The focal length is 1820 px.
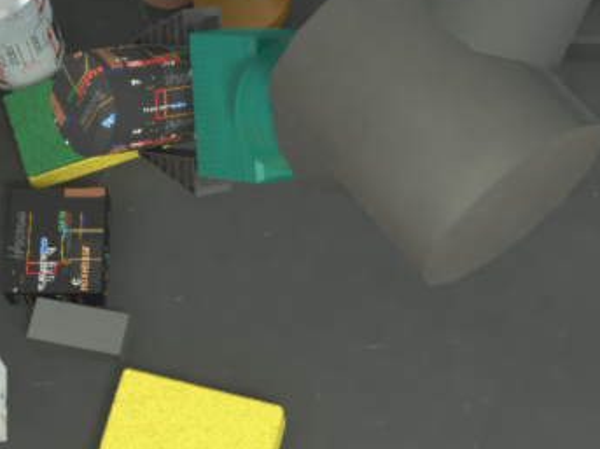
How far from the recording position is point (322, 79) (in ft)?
2.782

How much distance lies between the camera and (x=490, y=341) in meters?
1.276

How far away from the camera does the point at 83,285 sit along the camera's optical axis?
127.5 centimetres

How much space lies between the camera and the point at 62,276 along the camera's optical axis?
4.194 ft

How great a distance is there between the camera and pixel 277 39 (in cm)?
95.9

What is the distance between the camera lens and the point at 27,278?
1.279m

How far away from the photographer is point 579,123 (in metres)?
0.829

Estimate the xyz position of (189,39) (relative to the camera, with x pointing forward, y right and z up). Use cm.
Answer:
(98.8, -6.0, 10.1)

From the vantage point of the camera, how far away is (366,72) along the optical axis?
2.744ft

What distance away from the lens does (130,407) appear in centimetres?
122.7

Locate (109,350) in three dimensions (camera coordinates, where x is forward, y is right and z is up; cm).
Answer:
(126.4, -13.3, -8.8)
